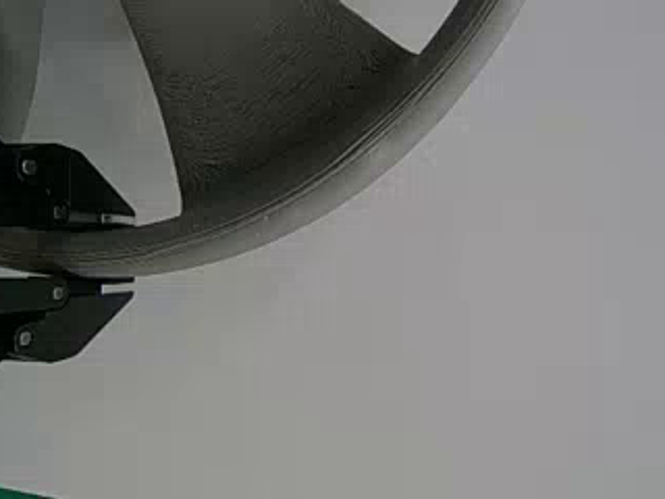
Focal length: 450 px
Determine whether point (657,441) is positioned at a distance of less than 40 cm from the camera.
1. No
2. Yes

2

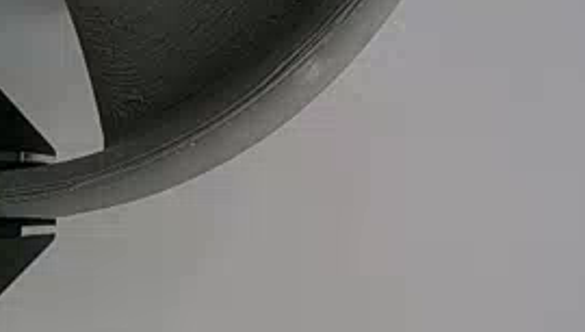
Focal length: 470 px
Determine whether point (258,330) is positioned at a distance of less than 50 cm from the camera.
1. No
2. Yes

2

